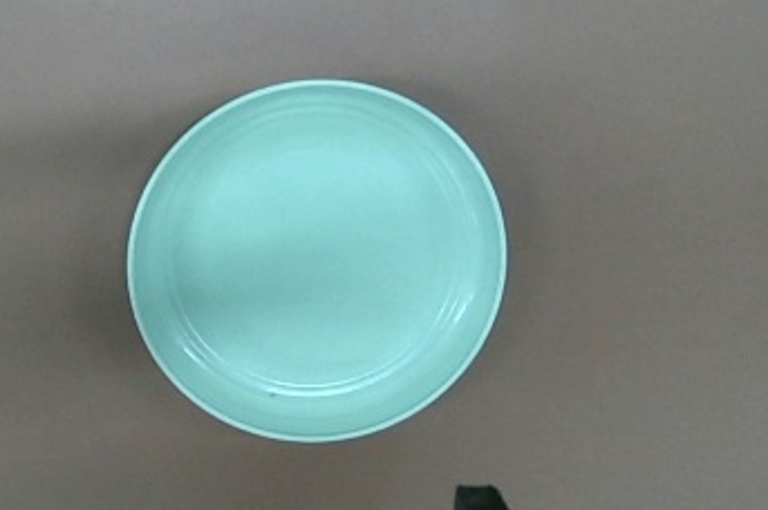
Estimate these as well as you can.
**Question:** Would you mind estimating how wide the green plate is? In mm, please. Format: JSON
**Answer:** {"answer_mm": 197}

